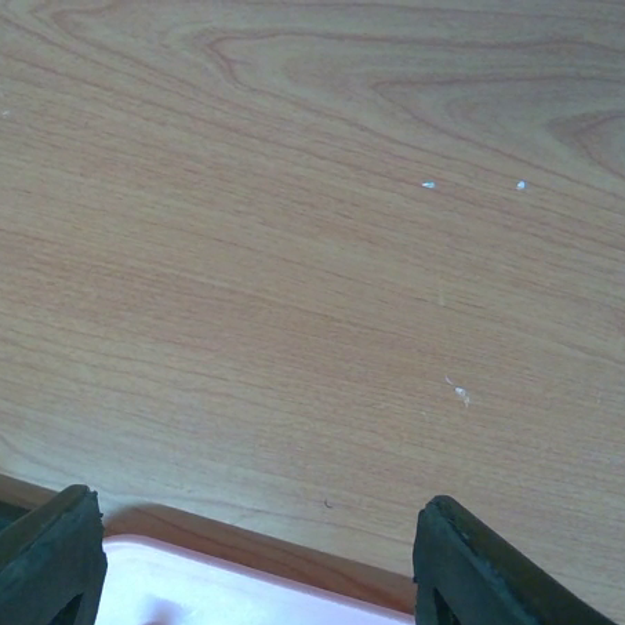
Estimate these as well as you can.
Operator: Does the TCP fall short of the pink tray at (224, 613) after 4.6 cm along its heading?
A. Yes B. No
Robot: A
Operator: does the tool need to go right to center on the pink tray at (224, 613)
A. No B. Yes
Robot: A
